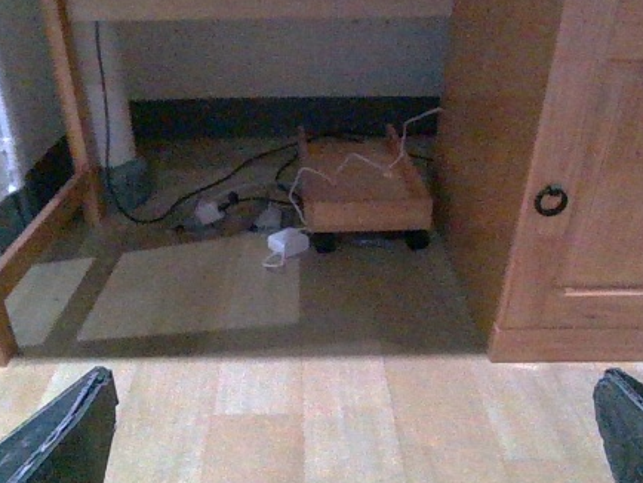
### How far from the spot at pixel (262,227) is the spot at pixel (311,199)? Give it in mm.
About 146 millimeters.

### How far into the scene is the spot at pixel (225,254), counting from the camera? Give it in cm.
It's about 120.3 centimeters away.

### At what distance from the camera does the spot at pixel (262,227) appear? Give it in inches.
Close to 51.4 inches.

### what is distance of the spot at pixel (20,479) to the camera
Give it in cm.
Roughly 7.1 centimeters.

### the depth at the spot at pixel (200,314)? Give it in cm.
That's 103.0 centimeters.

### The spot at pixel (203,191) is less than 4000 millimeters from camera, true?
yep

